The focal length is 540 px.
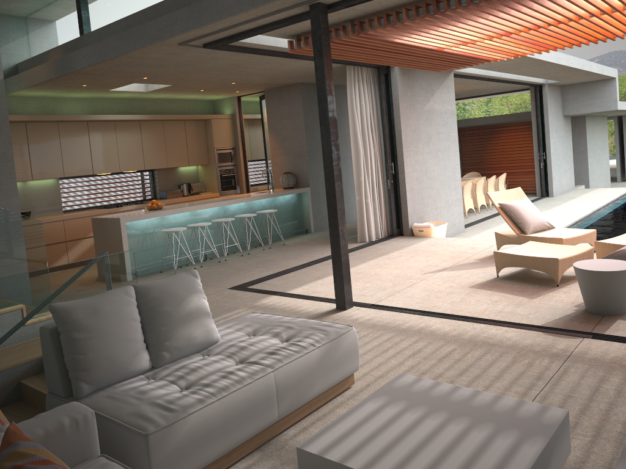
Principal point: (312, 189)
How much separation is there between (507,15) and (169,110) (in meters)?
7.61

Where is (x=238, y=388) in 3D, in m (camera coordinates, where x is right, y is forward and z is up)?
(-0.38, 2.74, -1.01)

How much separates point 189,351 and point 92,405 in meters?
0.68

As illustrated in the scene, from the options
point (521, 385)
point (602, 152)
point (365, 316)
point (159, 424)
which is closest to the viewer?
point (159, 424)

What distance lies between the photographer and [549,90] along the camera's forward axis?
15.6 meters

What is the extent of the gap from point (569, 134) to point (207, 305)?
1639 centimetres

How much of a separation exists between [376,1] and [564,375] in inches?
143

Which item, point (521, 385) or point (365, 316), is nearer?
point (521, 385)

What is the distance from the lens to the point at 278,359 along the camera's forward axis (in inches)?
120

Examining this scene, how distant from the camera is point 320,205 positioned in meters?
10.9

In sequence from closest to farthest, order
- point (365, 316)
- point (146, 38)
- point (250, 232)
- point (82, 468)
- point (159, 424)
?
point (82, 468)
point (159, 424)
point (365, 316)
point (146, 38)
point (250, 232)

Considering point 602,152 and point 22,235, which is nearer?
point 22,235

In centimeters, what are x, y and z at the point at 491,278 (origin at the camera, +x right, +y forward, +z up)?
(198, 602, -100)

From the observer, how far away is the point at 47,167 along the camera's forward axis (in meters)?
9.01

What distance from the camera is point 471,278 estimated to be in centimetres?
609

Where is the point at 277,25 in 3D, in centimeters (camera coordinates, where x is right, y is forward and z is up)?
(-37, 562, 171)

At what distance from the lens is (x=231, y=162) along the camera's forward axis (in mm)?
11830

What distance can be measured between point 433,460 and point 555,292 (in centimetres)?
359

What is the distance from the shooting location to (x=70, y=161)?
931 cm

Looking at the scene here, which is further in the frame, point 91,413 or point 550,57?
point 550,57

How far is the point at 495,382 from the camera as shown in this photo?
341cm

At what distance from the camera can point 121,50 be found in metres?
6.53

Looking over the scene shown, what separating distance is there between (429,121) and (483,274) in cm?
437
